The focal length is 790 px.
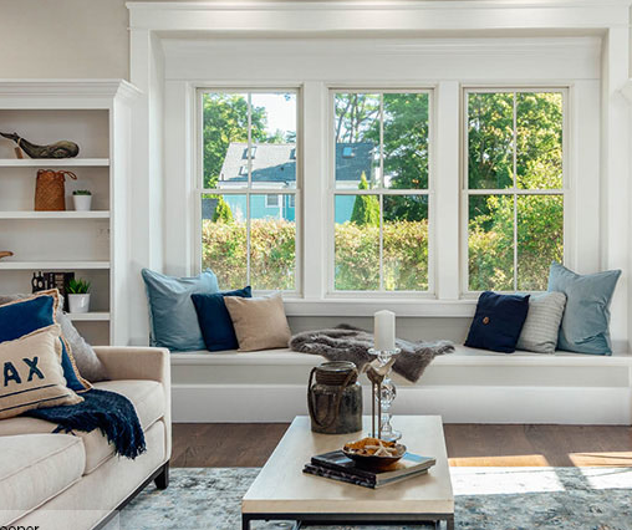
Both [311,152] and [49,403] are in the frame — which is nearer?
[49,403]

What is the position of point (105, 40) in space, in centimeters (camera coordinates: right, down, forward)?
(-135, -144, 508)

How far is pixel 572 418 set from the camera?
4.83 metres

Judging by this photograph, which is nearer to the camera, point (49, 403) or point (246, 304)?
point (49, 403)

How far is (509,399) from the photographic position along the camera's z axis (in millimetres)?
4852

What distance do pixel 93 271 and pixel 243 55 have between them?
176 cm

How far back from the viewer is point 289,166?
217 inches

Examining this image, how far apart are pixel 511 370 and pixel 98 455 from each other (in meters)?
2.84

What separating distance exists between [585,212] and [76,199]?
129 inches

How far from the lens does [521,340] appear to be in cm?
497

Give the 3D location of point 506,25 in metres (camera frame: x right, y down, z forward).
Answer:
(1.20, -1.51, 4.96)

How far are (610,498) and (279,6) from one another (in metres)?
3.44

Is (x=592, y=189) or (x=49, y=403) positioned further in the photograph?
(x=592, y=189)

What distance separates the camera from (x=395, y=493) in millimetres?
2325

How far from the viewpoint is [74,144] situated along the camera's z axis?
4.95 m

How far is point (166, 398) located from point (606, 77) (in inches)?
135

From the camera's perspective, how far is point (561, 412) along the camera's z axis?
4.84 m

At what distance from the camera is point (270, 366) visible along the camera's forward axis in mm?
4906

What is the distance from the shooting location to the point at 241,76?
5.38 metres

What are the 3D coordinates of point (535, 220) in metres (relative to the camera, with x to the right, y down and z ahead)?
(1.50, -0.30, 5.38)

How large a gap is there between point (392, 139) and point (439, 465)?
128 inches
